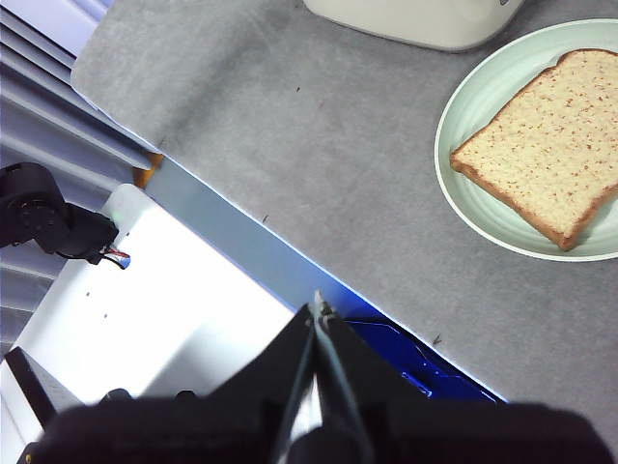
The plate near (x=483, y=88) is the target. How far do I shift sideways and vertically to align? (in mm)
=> Approximately 145 mm right and 50 mm up.
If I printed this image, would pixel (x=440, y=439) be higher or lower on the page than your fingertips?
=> Pixel (x=440, y=439) is lower in the image.
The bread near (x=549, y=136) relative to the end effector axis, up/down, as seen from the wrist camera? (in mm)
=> Jog 18 mm up.
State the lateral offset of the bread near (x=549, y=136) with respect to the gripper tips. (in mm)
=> 179 mm right, roughly.
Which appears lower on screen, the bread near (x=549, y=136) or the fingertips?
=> In the photo, the fingertips appear lower than the bread near (x=549, y=136).
